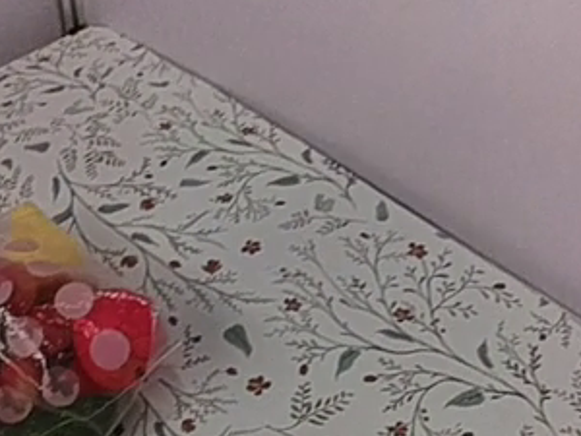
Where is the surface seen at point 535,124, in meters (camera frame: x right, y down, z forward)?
(0.187, -0.075, 0.484)

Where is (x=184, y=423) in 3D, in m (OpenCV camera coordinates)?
(-0.078, 0.145, 0.453)

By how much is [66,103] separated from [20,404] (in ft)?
1.514

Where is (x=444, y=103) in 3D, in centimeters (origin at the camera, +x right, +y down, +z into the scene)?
(12.8, -9.8, 54.4)

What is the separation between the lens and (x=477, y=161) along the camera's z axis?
547 millimetres

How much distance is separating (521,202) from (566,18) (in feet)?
0.554

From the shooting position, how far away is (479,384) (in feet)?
1.554

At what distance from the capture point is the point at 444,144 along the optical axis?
0.566 metres

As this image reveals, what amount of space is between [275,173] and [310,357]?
8.70 inches

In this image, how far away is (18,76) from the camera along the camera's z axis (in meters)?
0.811

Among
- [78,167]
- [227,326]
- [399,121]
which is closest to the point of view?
[227,326]

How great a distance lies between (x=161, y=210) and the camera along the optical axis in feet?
2.025

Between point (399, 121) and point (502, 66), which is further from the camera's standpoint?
point (399, 121)

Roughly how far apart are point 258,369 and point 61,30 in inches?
27.56

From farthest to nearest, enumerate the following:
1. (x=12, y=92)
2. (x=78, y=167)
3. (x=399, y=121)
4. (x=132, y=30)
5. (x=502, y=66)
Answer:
1. (x=132, y=30)
2. (x=12, y=92)
3. (x=78, y=167)
4. (x=399, y=121)
5. (x=502, y=66)

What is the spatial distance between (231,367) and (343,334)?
3.62 inches

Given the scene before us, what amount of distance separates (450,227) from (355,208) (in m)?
0.091

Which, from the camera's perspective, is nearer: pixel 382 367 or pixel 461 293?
pixel 382 367

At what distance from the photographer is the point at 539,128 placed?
48.5 centimetres

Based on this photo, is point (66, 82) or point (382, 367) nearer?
point (382, 367)

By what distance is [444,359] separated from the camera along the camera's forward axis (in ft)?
1.611

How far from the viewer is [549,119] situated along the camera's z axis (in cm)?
47.4

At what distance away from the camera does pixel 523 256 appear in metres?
0.556
